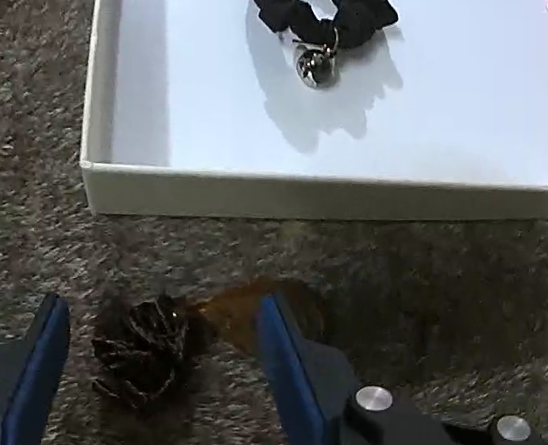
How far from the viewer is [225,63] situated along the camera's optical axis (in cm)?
17.6

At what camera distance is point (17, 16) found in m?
0.163

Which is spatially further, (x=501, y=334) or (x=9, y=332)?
(x=501, y=334)

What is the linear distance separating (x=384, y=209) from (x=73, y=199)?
10.0 centimetres

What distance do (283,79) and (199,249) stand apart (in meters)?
0.073

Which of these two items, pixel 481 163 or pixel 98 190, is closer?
pixel 98 190

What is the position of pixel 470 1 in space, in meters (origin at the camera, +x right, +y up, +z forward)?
(0.112, 0.113, 0.232)

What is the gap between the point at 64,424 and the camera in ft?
0.401

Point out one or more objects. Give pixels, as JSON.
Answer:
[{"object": "black scrunchie", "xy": [322, 1]}]

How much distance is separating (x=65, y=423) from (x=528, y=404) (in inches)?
6.48

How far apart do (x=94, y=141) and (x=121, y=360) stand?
0.060 m

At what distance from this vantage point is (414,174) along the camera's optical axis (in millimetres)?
181

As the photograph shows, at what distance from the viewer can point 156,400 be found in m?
0.132

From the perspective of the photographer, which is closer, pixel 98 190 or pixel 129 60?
pixel 98 190

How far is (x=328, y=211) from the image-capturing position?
0.509 ft

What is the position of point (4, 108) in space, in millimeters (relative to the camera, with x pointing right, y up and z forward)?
(-92, 39, 148)

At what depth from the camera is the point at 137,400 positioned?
12.4cm

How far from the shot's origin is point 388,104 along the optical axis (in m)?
0.189
